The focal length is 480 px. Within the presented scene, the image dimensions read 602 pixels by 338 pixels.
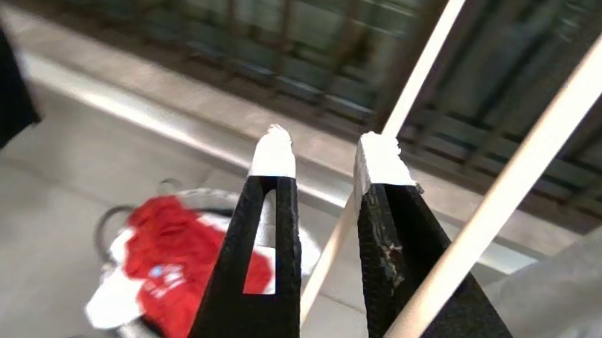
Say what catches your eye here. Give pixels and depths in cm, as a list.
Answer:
- red T-shirt (178, 262): 93.7 cm
- laundry basket (141, 336): 94.6 cm

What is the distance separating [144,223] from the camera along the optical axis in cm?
99.0

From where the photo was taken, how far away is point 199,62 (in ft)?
4.150

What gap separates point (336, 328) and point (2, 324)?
85.3 centimetres

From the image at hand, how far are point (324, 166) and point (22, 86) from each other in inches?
26.92

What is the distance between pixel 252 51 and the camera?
118.2 centimetres

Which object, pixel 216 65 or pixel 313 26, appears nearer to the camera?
pixel 313 26

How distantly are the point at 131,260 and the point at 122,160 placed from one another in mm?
545

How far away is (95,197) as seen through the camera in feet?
4.503

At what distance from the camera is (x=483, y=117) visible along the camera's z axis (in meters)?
1.074

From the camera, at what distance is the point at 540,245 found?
1.169 metres

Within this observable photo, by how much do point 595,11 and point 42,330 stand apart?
136.2 cm

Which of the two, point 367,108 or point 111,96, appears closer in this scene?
point 367,108

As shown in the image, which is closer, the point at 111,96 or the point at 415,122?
the point at 415,122

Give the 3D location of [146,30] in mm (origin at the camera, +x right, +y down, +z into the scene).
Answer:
(-404, -363, 1257)

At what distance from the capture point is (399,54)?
1.006 meters

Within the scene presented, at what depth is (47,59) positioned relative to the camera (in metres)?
1.282

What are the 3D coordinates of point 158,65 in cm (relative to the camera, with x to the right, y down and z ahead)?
(-38.3, -27.7, 128.9)
